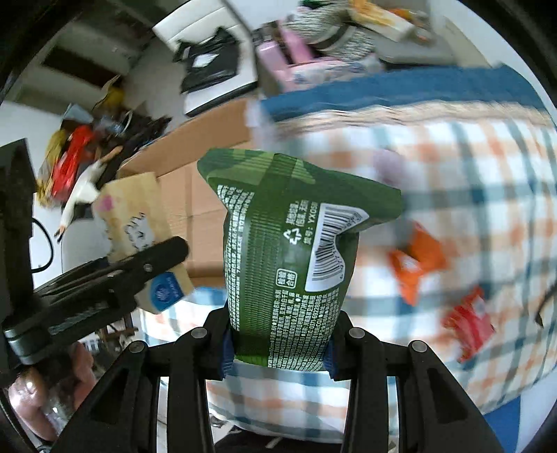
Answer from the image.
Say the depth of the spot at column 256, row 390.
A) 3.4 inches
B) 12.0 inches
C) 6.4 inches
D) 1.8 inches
B
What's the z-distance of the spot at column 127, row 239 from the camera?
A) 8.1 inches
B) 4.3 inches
B
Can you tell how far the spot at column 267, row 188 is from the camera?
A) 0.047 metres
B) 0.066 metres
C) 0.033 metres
B
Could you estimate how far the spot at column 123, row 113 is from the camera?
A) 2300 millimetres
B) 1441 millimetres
B
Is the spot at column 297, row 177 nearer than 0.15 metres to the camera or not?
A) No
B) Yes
B
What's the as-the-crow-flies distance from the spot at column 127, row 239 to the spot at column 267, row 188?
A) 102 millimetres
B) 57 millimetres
A
